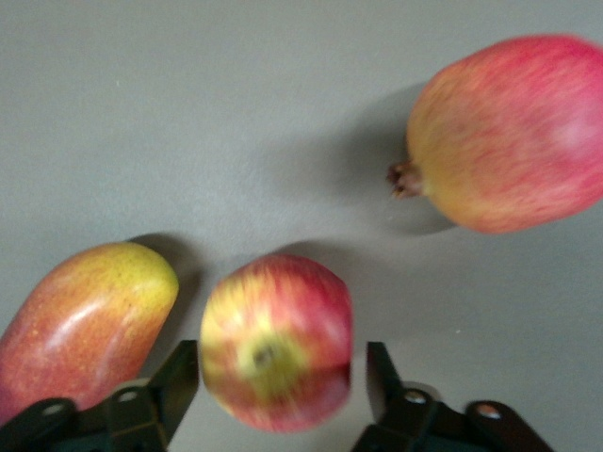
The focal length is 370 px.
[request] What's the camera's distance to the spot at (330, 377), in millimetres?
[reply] 138 mm
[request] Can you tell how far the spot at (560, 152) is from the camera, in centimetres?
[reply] 11.4 cm
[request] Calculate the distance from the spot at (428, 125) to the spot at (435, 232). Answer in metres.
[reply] 0.071 m
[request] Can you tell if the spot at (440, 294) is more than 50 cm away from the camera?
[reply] no
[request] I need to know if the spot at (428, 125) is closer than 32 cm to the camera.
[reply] yes
